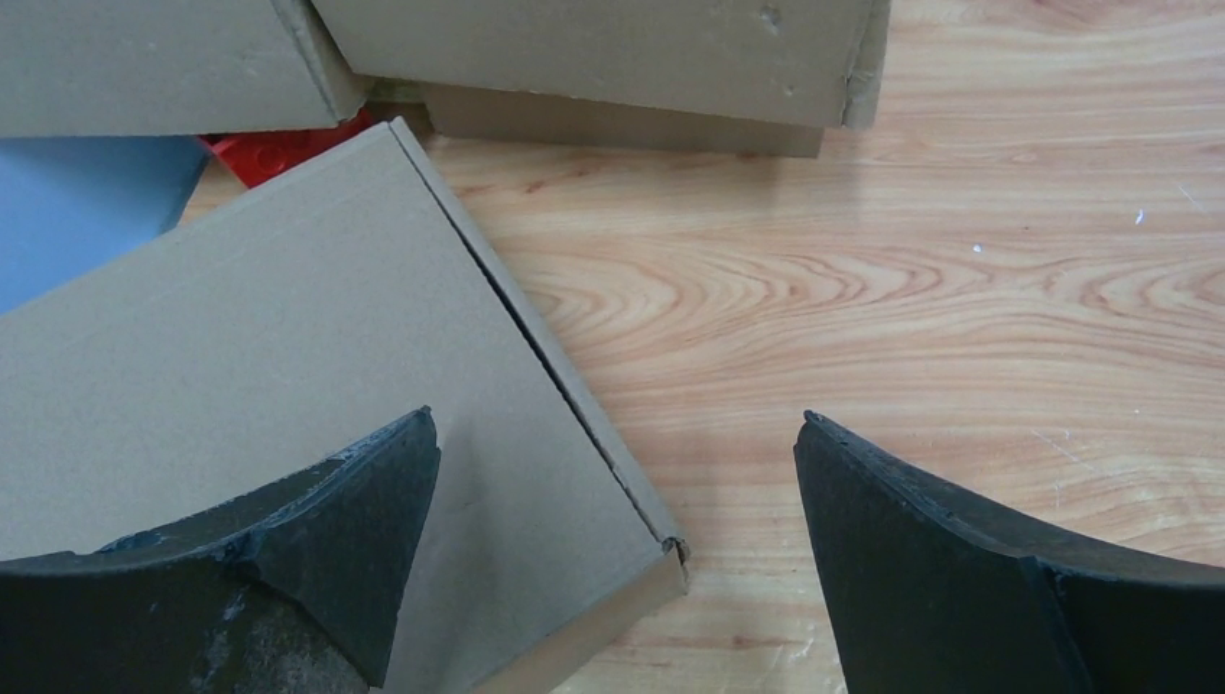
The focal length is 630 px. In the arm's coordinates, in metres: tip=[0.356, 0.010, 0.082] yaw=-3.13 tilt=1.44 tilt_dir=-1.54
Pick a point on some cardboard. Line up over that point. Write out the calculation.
Cardboard: pixel (321, 311)
Where the gripper would land: (622, 440)
Offset right in the picture ≈ -0.092 m
Offset up in the picture ≈ 0.045 m
Picture right, in the arm's axes = (cos(yaw), sin(yaw)) = (cos(-3.13), sin(-3.13)) = (-1.000, -0.012)
Picture up, in the arm's axes = (-sin(yaw), cos(yaw)) = (0.012, -1.000)
Move = offset right * picture right + offset up * picture up = -0.092 * (-1.000, -0.012) + 0.045 * (0.012, -1.000) = (0.093, -0.044) m
New position = tip + move = (0.356, 0.010) + (0.093, -0.044) = (0.449, -0.034) m
Length of the move = sqrt(0.093^2 + (-0.044)^2) = 0.103 m
Already lined up (within 0.02 m)? 0.103 >= 0.02, so no
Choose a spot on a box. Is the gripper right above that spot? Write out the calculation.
Box: pixel (776, 61)
Where the gripper would land: (622, 440)
Offset right in the picture ≈ 0.048 m
Offset up in the picture ≈ 0.102 m
Picture right, in the arm's axes = (cos(yaw), sin(yaw)) = (cos(-3.13), sin(-3.13)) = (-1.000, -0.012)
Picture up, in the arm's axes = (-sin(yaw), cos(yaw)) = (0.012, -1.000)
Move = offset right * picture right + offset up * picture up = 0.048 * (-1.000, -0.012) + 0.102 * (0.012, -1.000) = (-0.047, -0.103) m
New position = tip + move = (0.356, 0.010) + (-0.047, -0.103) = (0.309, -0.093) m
Length of the move = sqrt((-0.047)^2 + (-0.103)^2) = 0.113 m
Lined up (within 0.02 m)? 0.113 >= 0.02, so no
